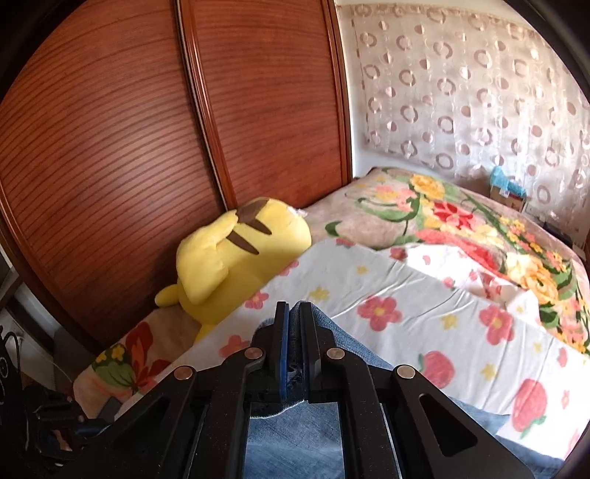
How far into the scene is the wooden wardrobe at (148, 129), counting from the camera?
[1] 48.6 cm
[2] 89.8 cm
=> 1
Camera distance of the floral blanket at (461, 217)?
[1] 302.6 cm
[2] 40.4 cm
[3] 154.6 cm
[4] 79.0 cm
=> 4
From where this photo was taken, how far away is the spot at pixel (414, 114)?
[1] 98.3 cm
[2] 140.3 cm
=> 2
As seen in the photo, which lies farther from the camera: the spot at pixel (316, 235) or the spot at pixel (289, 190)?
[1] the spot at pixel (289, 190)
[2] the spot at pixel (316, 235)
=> 1
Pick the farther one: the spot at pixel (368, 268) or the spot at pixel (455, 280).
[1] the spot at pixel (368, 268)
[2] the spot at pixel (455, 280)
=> 2
